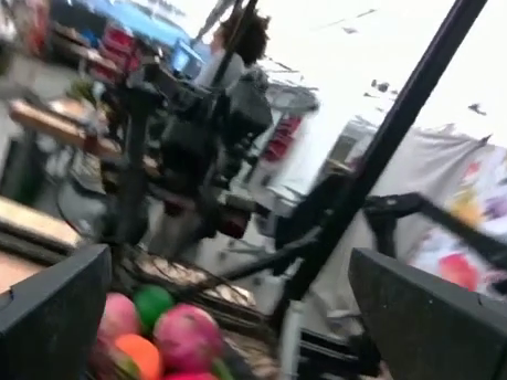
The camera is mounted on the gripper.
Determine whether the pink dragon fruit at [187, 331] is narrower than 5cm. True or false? False.
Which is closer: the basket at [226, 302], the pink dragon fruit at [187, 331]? The pink dragon fruit, by the look of it.
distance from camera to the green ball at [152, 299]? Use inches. The camera is 21.6in from the green ball at [152, 299].
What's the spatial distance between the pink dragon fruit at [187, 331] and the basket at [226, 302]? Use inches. The distance is about 10.4in.
